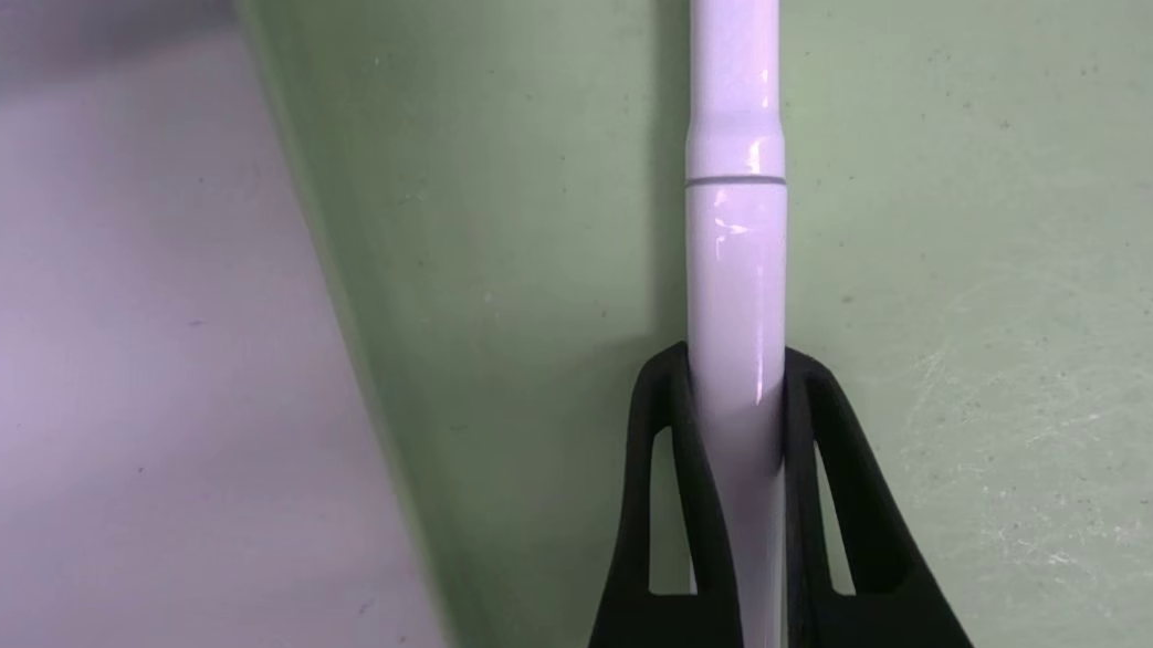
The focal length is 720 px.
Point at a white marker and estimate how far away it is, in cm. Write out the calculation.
Pixel: (734, 241)
Edge pixels: (689, 357), (784, 357)
Span in pixels = 784 - 689 = 95 px
Physical span ≈ 1.5 cm
Depth = focal length × physical span / span in pixels = 720 × 1.5 / 95 = 11.4 cm
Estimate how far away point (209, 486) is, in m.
0.130
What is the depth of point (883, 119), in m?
0.119
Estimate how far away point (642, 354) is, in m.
0.126
